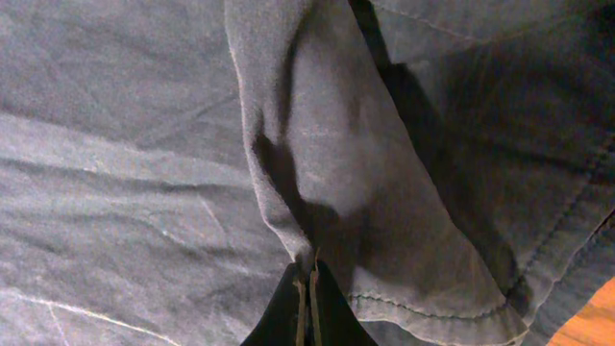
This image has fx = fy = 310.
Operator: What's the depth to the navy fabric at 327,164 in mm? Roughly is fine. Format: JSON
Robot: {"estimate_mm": 106}
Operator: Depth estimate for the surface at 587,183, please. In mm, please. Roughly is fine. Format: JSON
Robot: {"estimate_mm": 101}
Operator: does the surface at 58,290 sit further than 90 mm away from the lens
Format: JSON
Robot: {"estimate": true}
